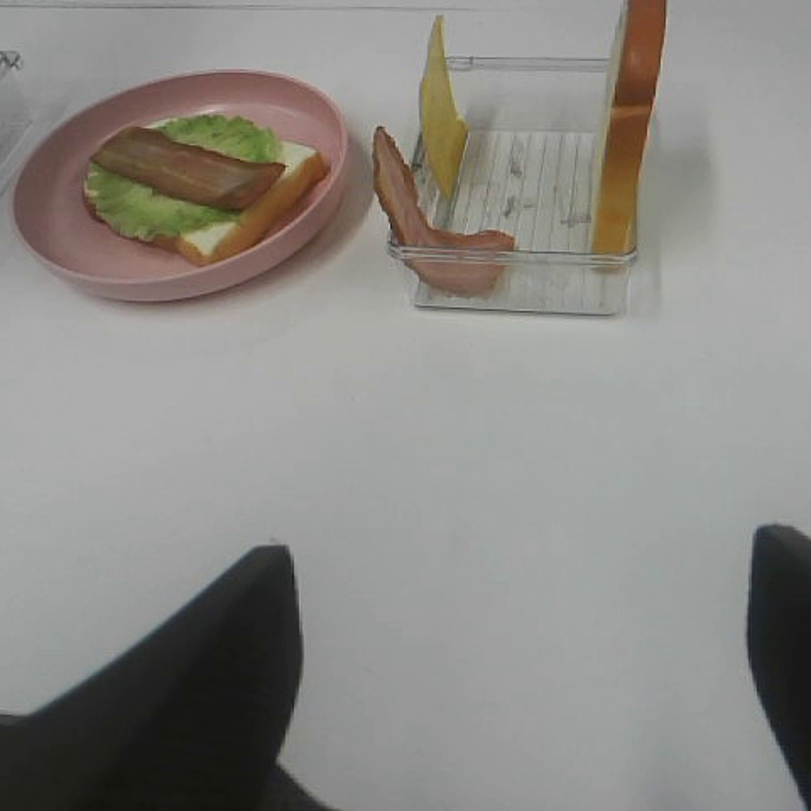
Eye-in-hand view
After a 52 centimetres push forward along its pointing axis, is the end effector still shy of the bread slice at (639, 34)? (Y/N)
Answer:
N
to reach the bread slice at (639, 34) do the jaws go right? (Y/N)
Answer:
Y
